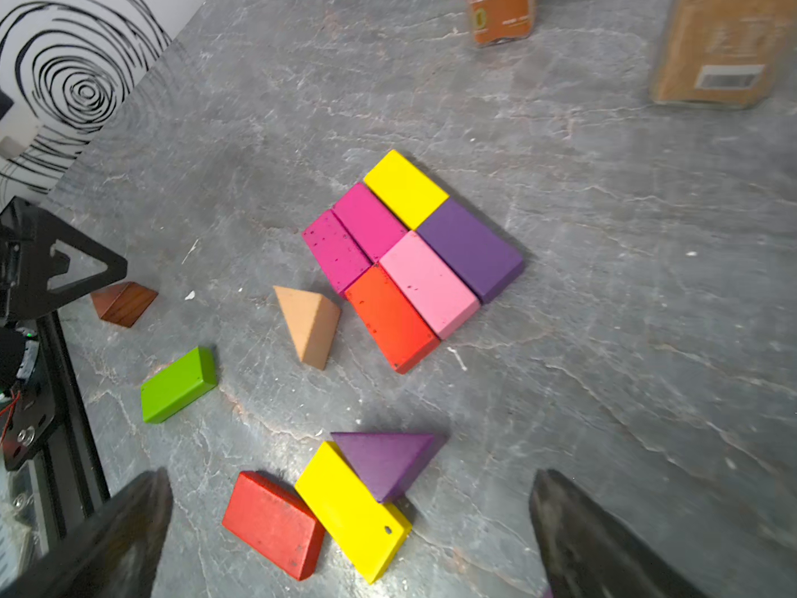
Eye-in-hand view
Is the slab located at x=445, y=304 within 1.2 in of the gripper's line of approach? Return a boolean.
False
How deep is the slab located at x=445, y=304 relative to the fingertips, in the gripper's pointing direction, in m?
0.123 m
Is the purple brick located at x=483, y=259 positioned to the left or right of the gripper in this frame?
Right
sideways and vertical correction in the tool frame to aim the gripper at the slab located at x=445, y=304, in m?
Right by 0.053 m, down by 0.023 m
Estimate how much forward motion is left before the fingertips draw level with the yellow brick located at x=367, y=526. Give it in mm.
55 mm
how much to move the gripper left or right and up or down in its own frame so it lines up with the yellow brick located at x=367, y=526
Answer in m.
Right by 0.008 m, down by 0.104 m
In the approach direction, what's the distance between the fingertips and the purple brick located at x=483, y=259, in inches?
5.3 in
